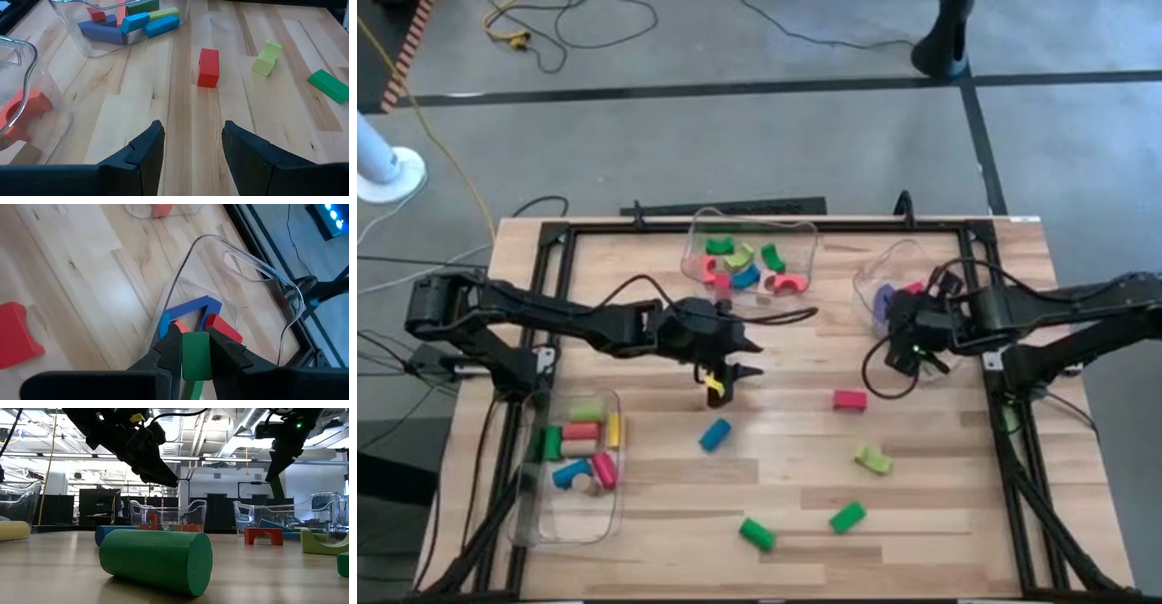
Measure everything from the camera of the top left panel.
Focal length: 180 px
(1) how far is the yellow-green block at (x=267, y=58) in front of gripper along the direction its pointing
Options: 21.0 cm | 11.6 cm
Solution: 21.0 cm
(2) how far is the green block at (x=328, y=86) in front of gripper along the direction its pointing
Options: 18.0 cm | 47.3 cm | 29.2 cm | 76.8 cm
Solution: 18.0 cm
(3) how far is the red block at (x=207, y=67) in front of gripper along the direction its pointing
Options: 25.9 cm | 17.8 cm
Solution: 17.8 cm
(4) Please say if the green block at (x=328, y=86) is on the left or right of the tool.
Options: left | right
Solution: right
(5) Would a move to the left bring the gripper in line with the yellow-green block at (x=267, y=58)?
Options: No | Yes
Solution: No
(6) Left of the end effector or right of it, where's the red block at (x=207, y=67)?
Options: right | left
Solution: right
